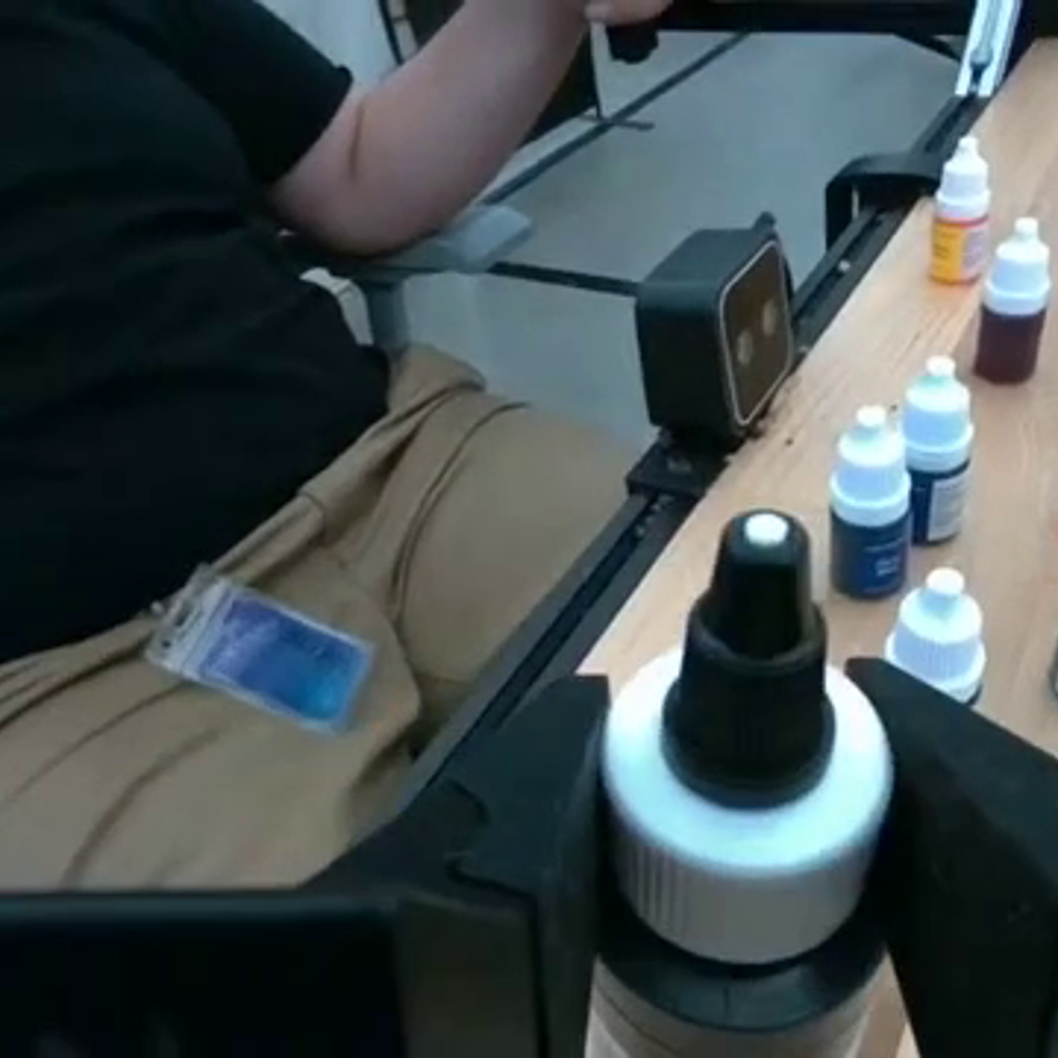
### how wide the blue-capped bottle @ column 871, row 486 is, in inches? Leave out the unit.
0.7

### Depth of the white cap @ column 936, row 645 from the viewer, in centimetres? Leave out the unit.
16.9

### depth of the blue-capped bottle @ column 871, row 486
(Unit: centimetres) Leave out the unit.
21.1

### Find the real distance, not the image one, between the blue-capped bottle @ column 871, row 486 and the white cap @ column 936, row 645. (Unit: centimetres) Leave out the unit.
5.2

